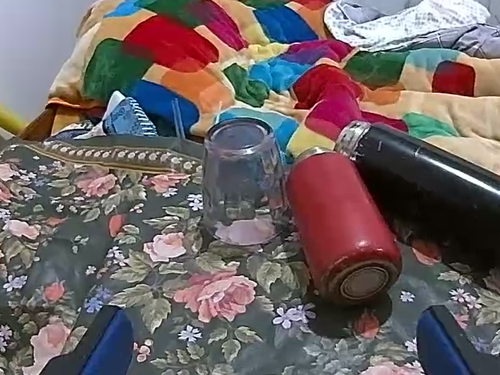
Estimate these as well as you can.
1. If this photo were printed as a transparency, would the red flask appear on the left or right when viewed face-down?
Left.
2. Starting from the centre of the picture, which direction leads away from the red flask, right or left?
Left.
